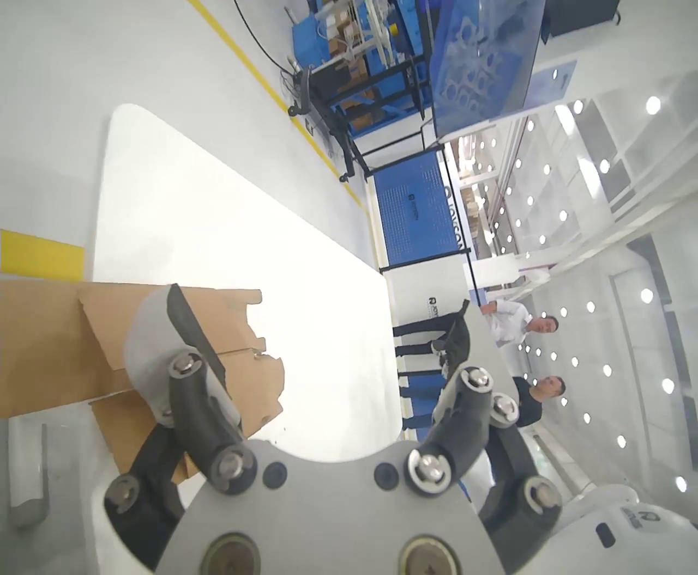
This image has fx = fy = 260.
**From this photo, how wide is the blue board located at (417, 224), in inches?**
about 36 in

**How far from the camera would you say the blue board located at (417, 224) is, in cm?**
about 360 cm

